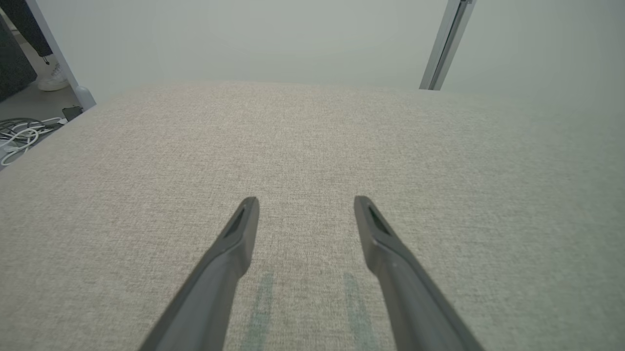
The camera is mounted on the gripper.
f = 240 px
Say the depth of the point at (x=195, y=191).
(A) 184 millimeters
(B) 115 millimeters
(C) 72 millimeters
(A)

What's the depth of the point at (x=514, y=245) in this frame?
(A) 158 millimeters
(B) 278 millimeters
(A)

Give me the range from the camera to the point at (x=250, y=95).
(A) 236 millimeters
(B) 332 millimeters
(B)

Looking at this photo, is the point at (x=131, y=310) or the point at (x=318, y=113) farther from where the picture was taken?
(A) the point at (x=131, y=310)
(B) the point at (x=318, y=113)
(B)

How far are the point at (x=195, y=191) and the point at (x=250, y=95) from each other?
(A) 376 millimeters
(B) 198 millimeters
(B)

Which is nearer in depth, the point at (x=190, y=77) or the point at (x=225, y=138)?
(A) the point at (x=190, y=77)
(B) the point at (x=225, y=138)
(B)

distance from the point at (x=190, y=77) to the point at (x=225, y=138)?
(A) 863 millimeters
(B) 519 millimeters
(C) 2386 millimeters
(D) 1435 millimeters
(B)

